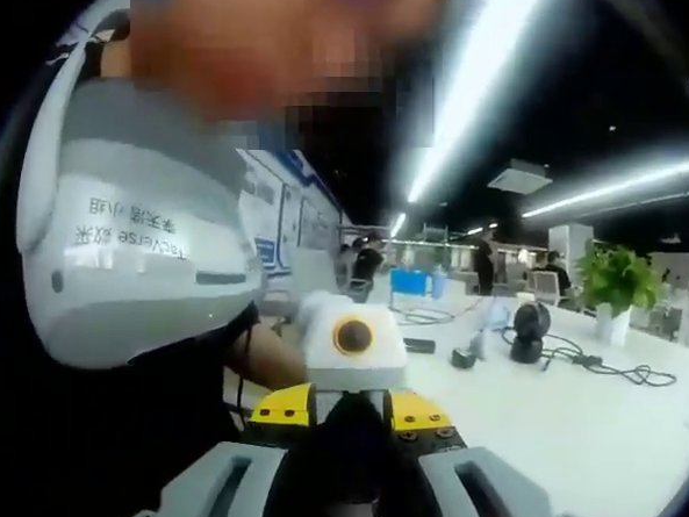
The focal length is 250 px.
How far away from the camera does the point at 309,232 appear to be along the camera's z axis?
153.51 inches

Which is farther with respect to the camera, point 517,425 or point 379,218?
point 379,218

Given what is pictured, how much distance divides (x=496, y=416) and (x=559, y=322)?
841mm

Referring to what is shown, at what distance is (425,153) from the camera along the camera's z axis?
327.9 cm

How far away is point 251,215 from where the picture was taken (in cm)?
226.8

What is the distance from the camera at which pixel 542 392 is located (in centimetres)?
27.3

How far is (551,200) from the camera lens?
3208 millimetres

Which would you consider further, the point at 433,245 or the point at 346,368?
the point at 433,245

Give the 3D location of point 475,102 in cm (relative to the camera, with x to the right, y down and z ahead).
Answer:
(127.7, -159.8, 185.7)

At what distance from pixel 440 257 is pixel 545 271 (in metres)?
2.81

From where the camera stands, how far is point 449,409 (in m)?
0.28

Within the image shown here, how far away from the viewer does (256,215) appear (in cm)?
234.6

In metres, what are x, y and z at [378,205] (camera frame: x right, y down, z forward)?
(0.798, -1.287, 5.793)

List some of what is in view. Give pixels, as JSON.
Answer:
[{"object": "table", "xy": [581, 438]}, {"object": "potted plant", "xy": [614, 299]}]

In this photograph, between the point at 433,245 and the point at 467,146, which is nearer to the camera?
the point at 467,146

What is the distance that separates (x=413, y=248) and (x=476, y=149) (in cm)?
296.2

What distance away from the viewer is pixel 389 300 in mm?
1192

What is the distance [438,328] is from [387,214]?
5.29m
